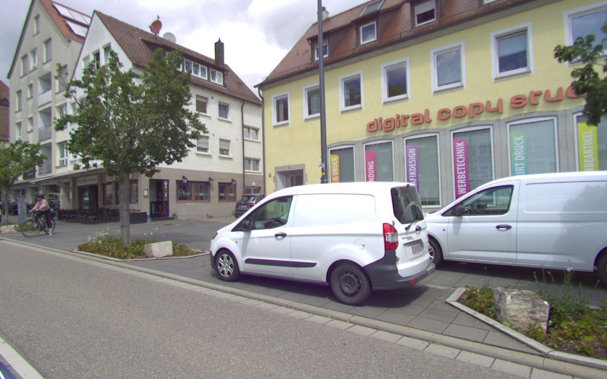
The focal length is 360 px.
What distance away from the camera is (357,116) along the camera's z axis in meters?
15.9

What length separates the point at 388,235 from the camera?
4.79 metres

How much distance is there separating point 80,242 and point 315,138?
10.7 m

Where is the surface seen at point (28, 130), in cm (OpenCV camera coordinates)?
(-2332, -486, 2912)

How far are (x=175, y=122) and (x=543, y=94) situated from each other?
1164cm

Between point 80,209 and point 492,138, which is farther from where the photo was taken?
point 80,209

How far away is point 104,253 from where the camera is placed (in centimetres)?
936

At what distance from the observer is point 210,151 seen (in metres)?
24.3

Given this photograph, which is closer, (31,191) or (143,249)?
(143,249)

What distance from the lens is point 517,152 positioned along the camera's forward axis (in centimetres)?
1251

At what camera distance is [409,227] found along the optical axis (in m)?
4.86

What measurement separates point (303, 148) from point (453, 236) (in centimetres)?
1152

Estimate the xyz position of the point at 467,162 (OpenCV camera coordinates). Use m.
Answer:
(5.91, -0.95, 13.38)

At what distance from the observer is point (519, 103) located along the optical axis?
40.6ft

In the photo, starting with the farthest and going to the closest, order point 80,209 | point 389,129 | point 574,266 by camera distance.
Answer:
point 80,209, point 389,129, point 574,266

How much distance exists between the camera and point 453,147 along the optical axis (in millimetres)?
13637

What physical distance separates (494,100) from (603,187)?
26.2 feet

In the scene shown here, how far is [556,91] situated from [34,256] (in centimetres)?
1626

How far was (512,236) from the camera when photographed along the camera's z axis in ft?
20.7

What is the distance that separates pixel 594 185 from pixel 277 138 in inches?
563

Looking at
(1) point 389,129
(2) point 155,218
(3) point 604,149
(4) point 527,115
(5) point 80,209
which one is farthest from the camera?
(5) point 80,209

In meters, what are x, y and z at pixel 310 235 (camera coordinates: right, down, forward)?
(0.11, 0.67, 5.35)

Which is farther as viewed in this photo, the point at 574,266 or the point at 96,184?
the point at 96,184
